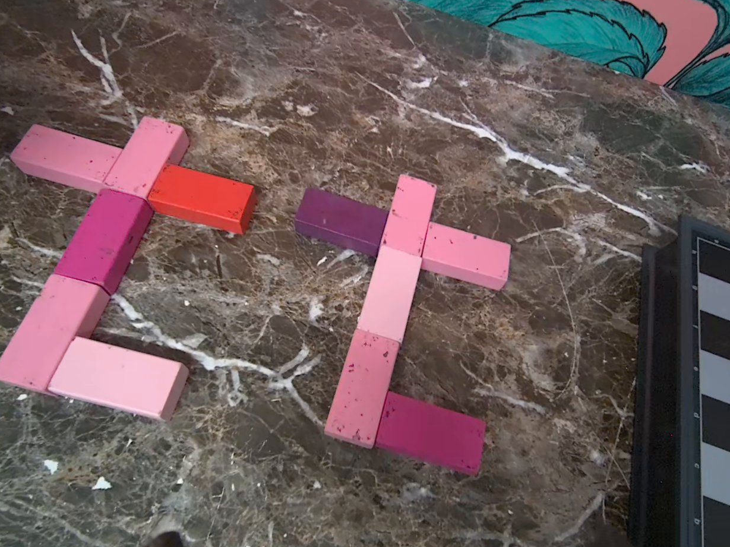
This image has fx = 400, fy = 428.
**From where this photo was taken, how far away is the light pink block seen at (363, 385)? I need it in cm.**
23.3 centimeters

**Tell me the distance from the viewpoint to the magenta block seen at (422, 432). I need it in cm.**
22.8 centimeters

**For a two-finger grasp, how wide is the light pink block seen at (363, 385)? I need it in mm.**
28 millimeters

